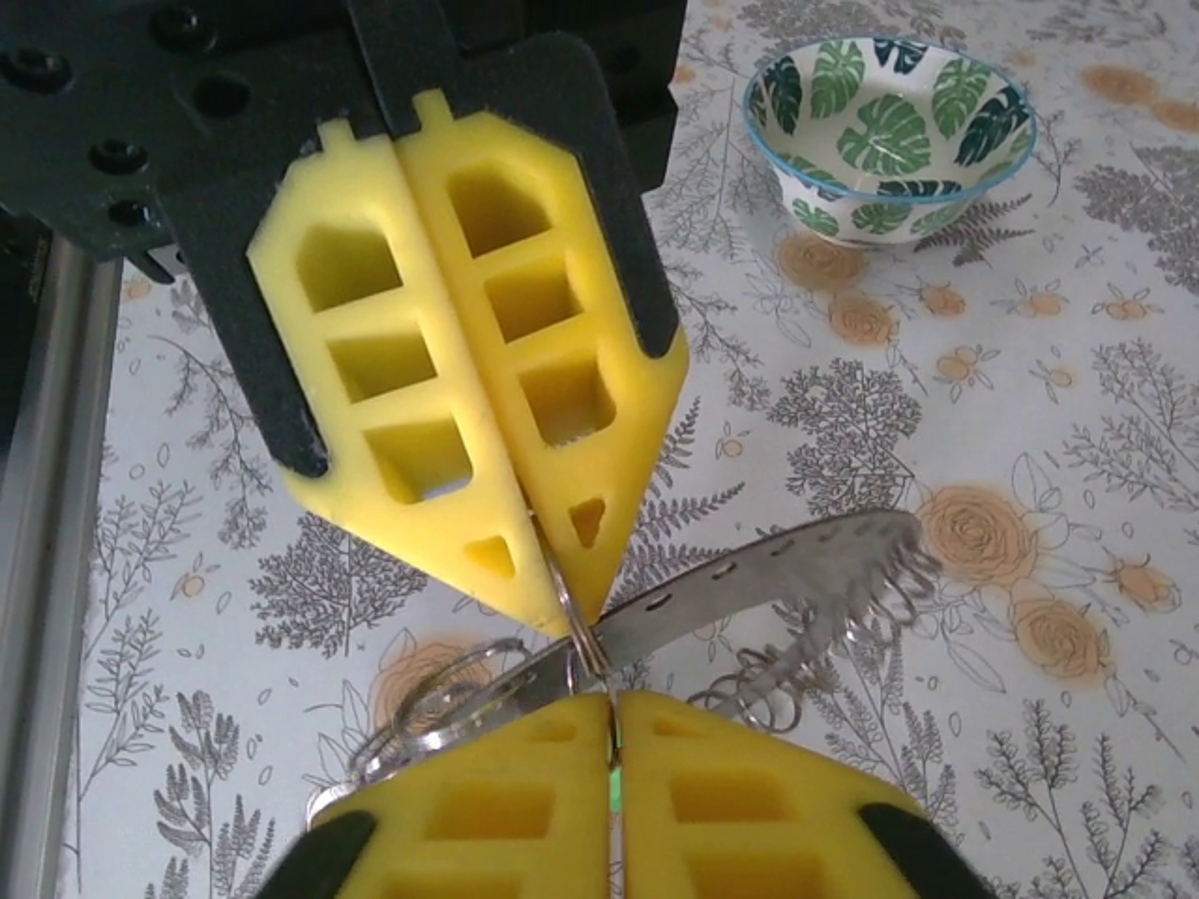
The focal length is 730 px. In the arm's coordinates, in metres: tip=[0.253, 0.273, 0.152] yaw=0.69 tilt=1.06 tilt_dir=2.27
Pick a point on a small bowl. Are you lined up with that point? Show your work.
Small bowl: at (885, 132)
Where the gripper would land if lowered straight down: (618, 859)
Offset right in the image ≈ 0.139 m
Offset up in the image ≈ 0.311 m
Image right, in the arm's axes = (cos(yaw), sin(yaw)) = (cos(0.69), sin(0.69)) = (0.771, 0.637)
Image up, in the arm's axes = (-sin(yaw), cos(yaw)) = (-0.637, 0.771)
Move = offset right × image right + offset up × image up = 0.139 × (0.771, 0.637) + 0.311 × (-0.637, 0.771) = (-0.091, 0.328) m
New position = tip + move = (0.253, 0.273) + (-0.091, 0.328) = (0.162, 0.601) m
Length of the move = √((-0.091)² + 0.328²) = 0.340 m
Lined up (within 0.02 m)? 0.340 ≥ 0.02, so no
